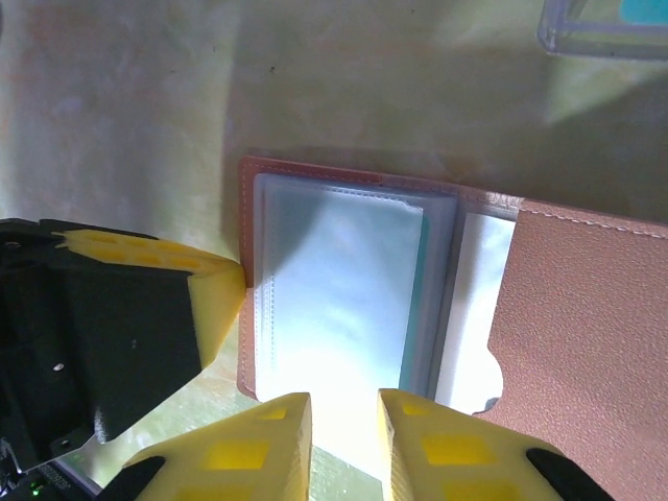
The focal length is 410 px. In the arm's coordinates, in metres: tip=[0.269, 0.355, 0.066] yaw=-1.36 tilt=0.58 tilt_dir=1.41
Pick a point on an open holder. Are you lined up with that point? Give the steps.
Open holder: pixel (585, 313)
Spot straight below the gripper: (406, 347)
Error right in the image ≈ 0.044 m
Error up in the image ≈ 0.019 m
Image right, in the arm's axes = (cos(yaw), sin(yaw)) = (cos(-1.36), sin(-1.36)) = (0.209, -0.978)
Image up, in the arm's axes = (-sin(yaw), cos(yaw)) = (0.978, 0.209)
Move = error right · image right + error up · image up = 0.044 · (0.209, -0.978) + 0.019 · (0.978, 0.209) = (0.028, -0.039) m
Target = tip + move = (0.269, 0.355) + (0.028, -0.039) = (0.297, 0.316) m
Distance to move = √(0.028² + (-0.039)²) = 0.048 m
Lined up (within 0.02 m)? 0.048 ≥ 0.02, so no
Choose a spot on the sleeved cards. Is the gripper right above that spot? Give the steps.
Sleeved cards: pixel (415, 297)
Spot straight below the gripper: (406, 347)
Error right in the image ≈ 0.003 m
Error up in the image ≈ 0.017 m
Image right, in the arm's axes = (cos(yaw), sin(yaw)) = (cos(-1.36), sin(-1.36)) = (0.209, -0.978)
Image up, in the arm's axes = (-sin(yaw), cos(yaw)) = (0.978, 0.209)
Move = error right · image right + error up · image up = 0.003 · (0.209, -0.978) + 0.017 · (0.978, 0.209) = (0.017, 0.001) m
Target = tip + move = (0.269, 0.355) + (0.017, 0.001) = (0.286, 0.356) m
Distance to move = √(0.017² + 0.001²) = 0.017 m
Lined up (within 0.02 m)? 0.017 < 0.02, so yes
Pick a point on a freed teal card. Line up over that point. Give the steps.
Freed teal card: pixel (638, 16)
Spot straight below the gripper: (406, 347)
Error right in the image ≈ 0.048 m
Error up in the image ≈ 0.086 m
Image right, in the arm's axes = (cos(yaw), sin(yaw)) = (cos(-1.36), sin(-1.36)) = (0.209, -0.978)
Image up, in the arm's axes = (-sin(yaw), cos(yaw)) = (0.978, 0.209)
Move = error right · image right + error up · image up = 0.048 · (0.209, -0.978) + 0.086 · (0.978, 0.209) = (0.094, -0.029) m
Target = tip + move = (0.269, 0.355) + (0.094, -0.029) = (0.363, 0.326) m
Distance to move = √(0.094² + (-0.029)²) = 0.098 m
Already lined up (within 0.02 m)? 0.098 ≥ 0.02, so no
